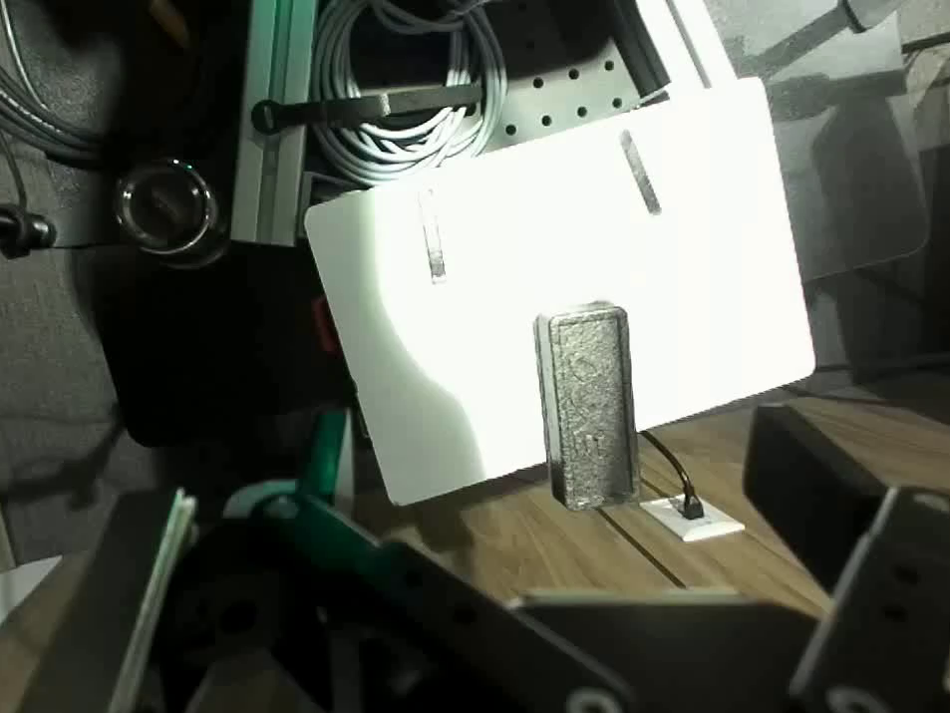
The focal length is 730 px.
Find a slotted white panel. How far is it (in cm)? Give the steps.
Pixel: (722, 310)
Edge pixels: (346, 359), (789, 224)
Size in the image = √((789 − 346)² + (359 − 224)²) = 463 px
Physical size ≈ 29.7 cm
Depth = focal length × physical size ÷ size in the image = 730 × 29.7 ÷ 463 = 46.8 cm
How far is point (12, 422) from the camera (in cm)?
134.0
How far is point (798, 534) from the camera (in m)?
0.138
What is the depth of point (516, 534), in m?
1.106
